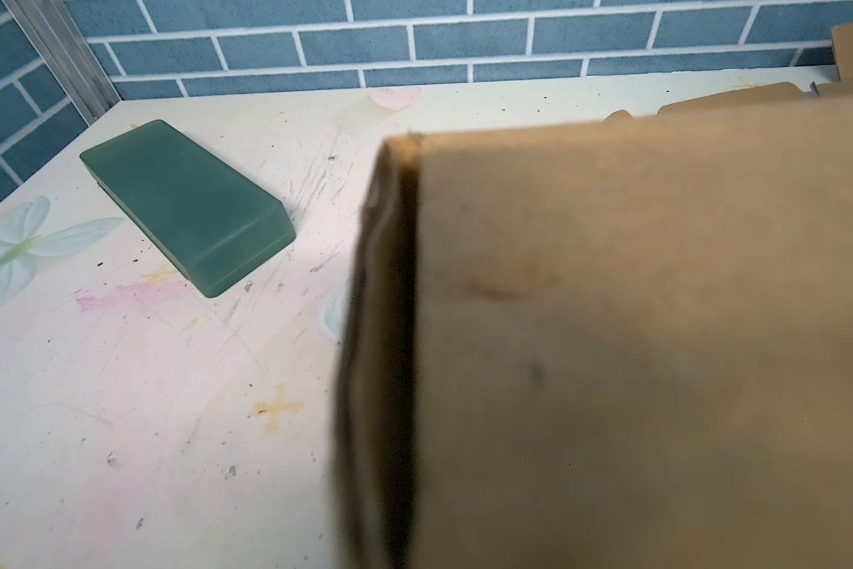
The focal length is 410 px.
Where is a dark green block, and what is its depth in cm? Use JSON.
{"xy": [205, 214], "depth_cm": 26.5}
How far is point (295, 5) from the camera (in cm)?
42.2
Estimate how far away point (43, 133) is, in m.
0.44
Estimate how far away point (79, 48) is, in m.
0.45
